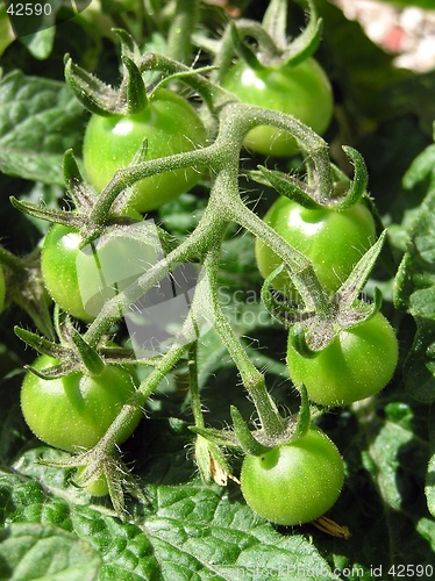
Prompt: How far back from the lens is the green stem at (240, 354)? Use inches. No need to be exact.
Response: ~9 in

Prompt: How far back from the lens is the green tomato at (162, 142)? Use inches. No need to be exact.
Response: ~10 in

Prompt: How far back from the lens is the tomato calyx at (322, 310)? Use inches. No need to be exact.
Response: ~9 in

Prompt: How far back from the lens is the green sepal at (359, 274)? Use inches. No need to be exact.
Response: ~9 in

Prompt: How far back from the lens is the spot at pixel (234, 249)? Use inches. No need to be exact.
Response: ~12 in

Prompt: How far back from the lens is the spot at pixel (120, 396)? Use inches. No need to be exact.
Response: ~9 in

